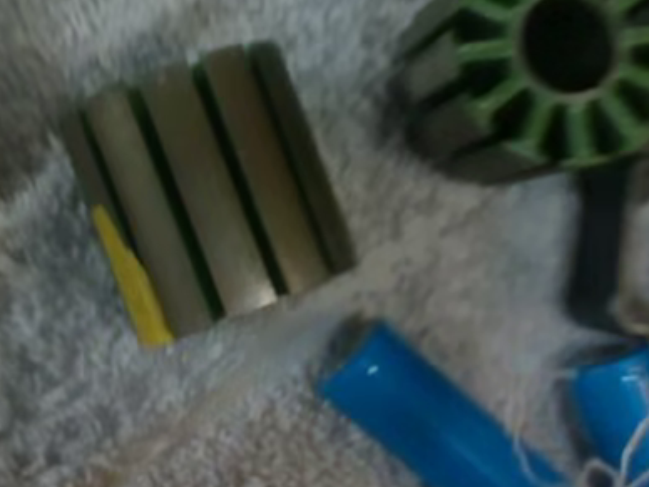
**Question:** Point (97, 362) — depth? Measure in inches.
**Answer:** About 7.3in.

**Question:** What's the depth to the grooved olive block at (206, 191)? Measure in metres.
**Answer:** About 0.154m.

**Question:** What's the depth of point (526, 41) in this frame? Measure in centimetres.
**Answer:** About 16.9cm.

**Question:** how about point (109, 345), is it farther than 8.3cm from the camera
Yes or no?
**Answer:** Yes.

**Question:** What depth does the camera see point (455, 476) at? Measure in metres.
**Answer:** About 0.183m.

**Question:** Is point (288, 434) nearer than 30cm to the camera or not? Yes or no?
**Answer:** Yes.

